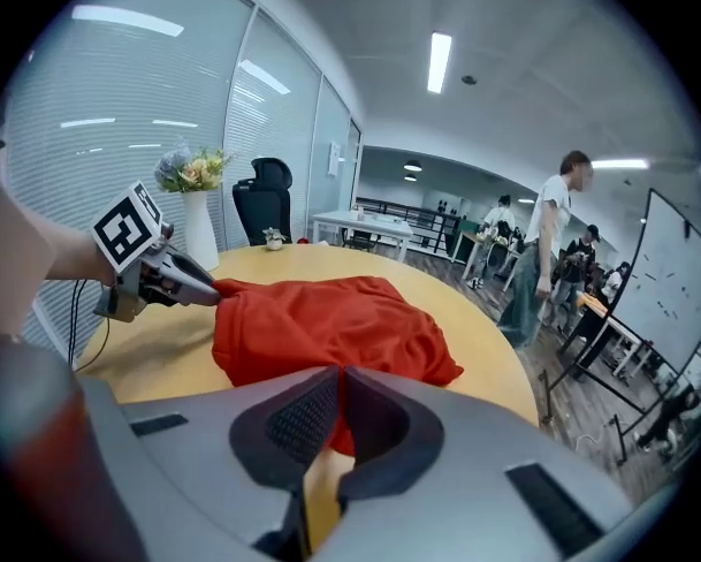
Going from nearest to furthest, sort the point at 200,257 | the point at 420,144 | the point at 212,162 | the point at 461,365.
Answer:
the point at 461,365
the point at 212,162
the point at 200,257
the point at 420,144

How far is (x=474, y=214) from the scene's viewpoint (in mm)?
3947

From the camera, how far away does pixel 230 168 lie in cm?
83.3

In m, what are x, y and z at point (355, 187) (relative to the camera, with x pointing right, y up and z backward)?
(0.105, 1.969, -3.394)

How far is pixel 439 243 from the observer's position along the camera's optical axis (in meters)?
3.701

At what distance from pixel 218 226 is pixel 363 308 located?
110.7 cm

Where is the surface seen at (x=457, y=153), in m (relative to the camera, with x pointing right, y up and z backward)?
(2.116, 2.493, -2.680)

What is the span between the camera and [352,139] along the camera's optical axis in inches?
103.55

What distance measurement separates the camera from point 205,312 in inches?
11.53

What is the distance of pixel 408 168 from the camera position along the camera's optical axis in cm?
394.3

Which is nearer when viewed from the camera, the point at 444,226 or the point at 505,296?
the point at 505,296

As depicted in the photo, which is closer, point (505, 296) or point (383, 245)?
point (505, 296)

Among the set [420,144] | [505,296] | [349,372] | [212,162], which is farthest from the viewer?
[420,144]

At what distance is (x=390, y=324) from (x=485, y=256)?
3.078 metres

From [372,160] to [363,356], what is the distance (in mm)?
5038

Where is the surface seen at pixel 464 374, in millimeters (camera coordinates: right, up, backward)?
(200, -163, -253)

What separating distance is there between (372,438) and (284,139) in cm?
178.1

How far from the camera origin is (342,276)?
0.534m

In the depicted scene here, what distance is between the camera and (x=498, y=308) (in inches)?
80.28

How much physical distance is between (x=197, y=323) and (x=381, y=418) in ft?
1.189

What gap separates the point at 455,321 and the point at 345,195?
322.9 centimetres

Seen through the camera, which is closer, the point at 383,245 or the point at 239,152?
the point at 239,152

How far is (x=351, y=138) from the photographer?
2555 mm
